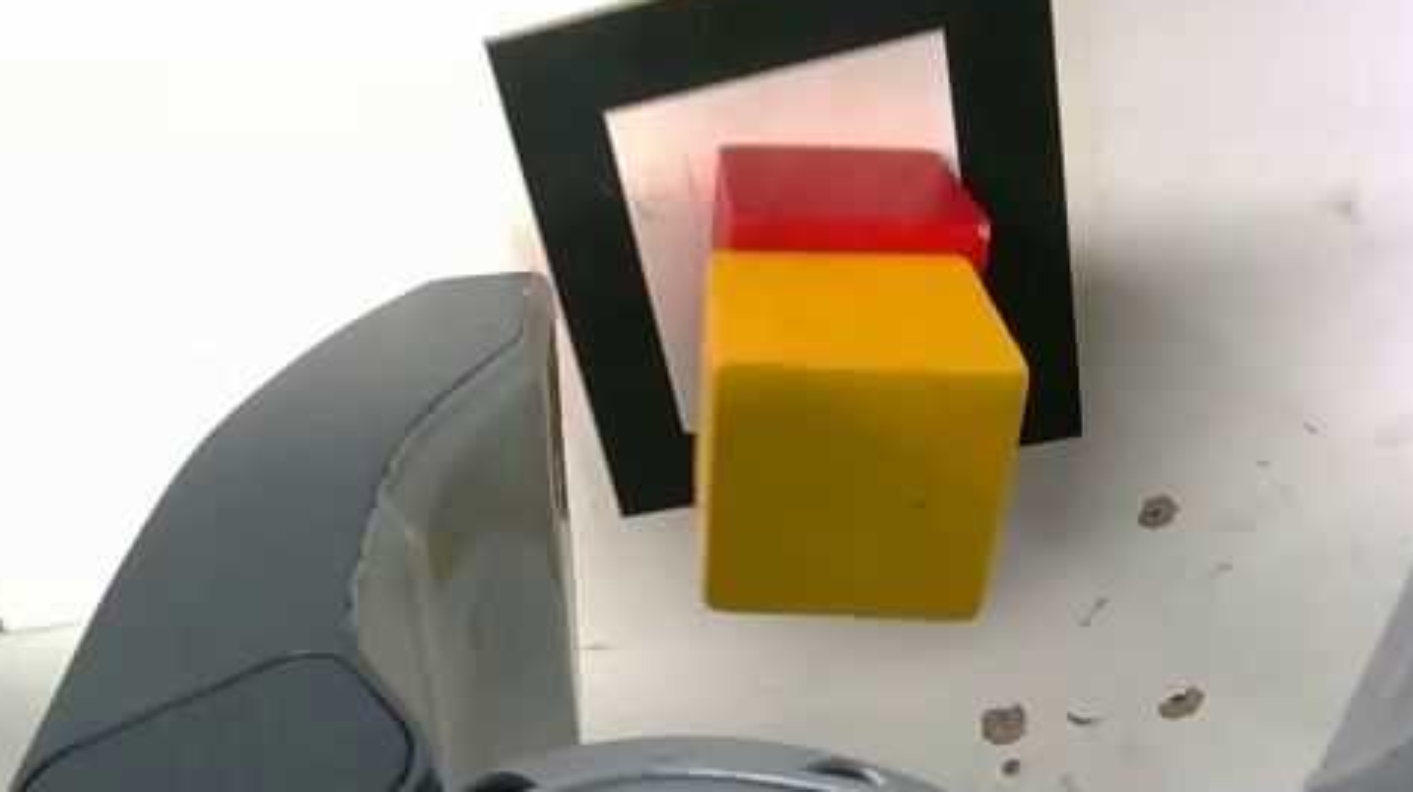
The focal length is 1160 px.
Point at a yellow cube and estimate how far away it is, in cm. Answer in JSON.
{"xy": [864, 373], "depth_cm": 14.8}
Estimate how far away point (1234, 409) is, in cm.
23.1
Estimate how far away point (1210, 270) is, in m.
0.22
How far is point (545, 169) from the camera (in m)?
0.22
